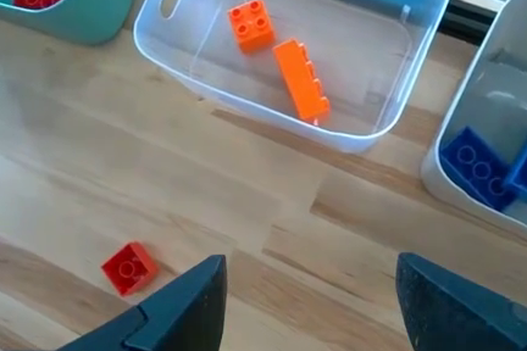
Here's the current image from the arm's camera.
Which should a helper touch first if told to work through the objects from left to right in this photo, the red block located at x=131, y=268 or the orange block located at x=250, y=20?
The red block.
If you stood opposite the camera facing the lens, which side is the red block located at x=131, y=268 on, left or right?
Right.
